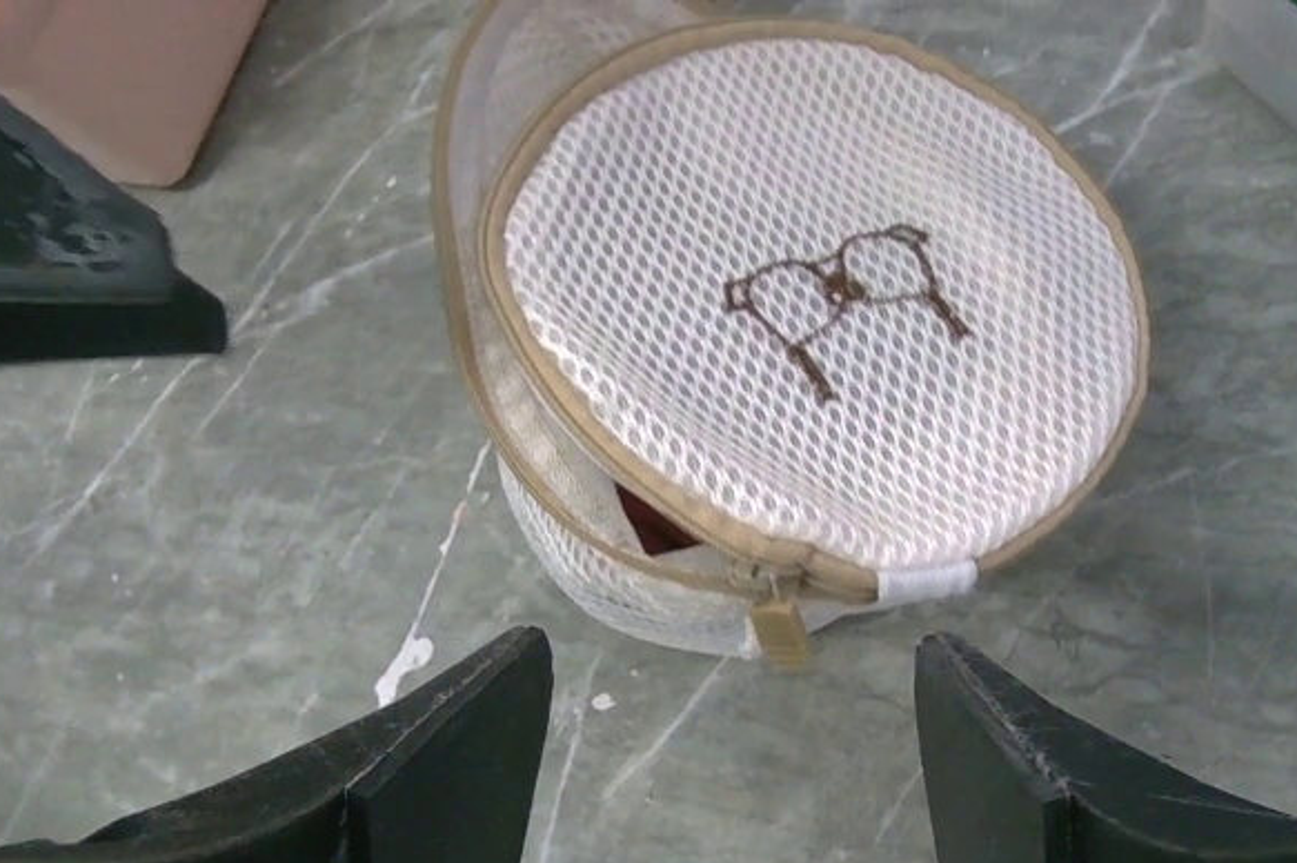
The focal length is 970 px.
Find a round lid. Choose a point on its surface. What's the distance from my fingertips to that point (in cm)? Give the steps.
Where the fingertips would meet: pixel (732, 651), depth: about 14.9 cm
Round lid: pixel (813, 272), depth: about 23.3 cm
Forward = object depth - fingertip depth = 23.3 - 14.9 = 8.4 cm
Right of the fingertips: about 1.6 cm
Down from the fingertips: about -8.1 cm
Distance = sqrt(forward^2 + right^2 + down^2) = sqrt(8.4^2 + 1.6^2 + (-8.1)^2) = 11.8 cm
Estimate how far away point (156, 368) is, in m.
0.437
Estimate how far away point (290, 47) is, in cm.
47.6
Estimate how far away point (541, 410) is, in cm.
20.0
